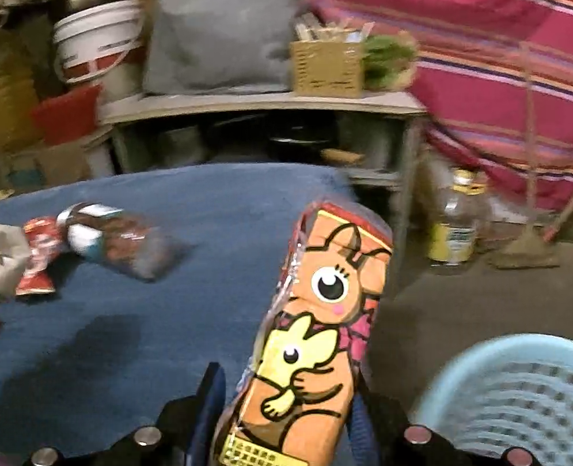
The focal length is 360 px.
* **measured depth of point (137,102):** 92.6 centimetres
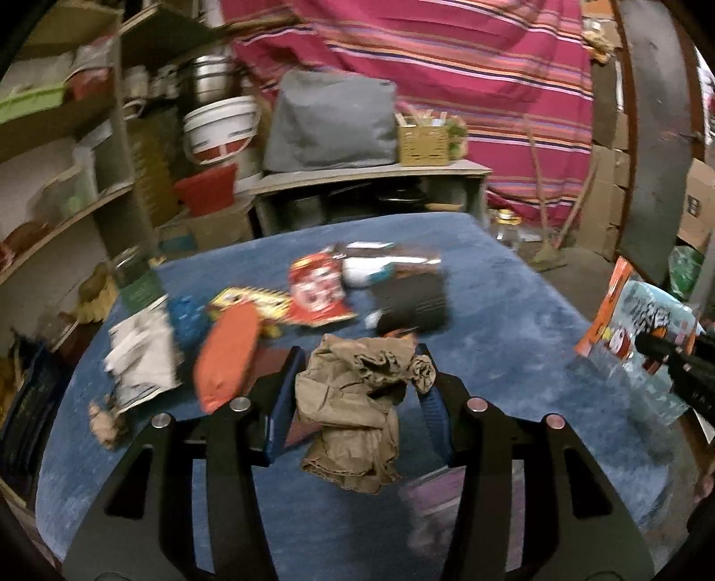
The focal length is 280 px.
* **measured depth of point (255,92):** 91.7 centimetres
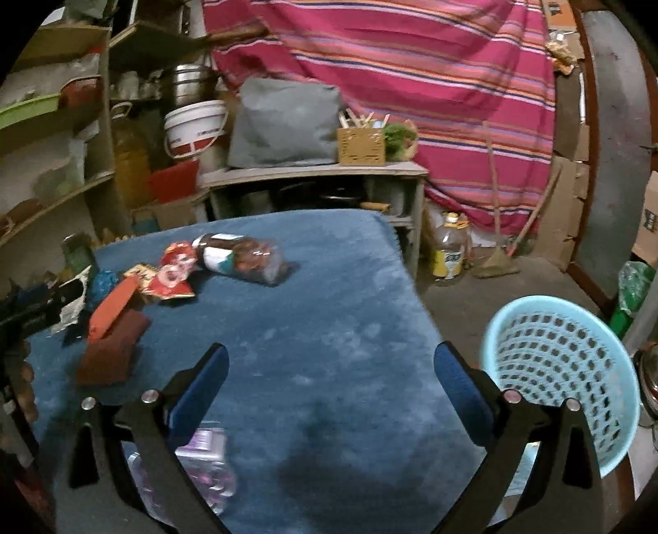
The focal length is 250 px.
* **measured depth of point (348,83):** 90.3 centimetres
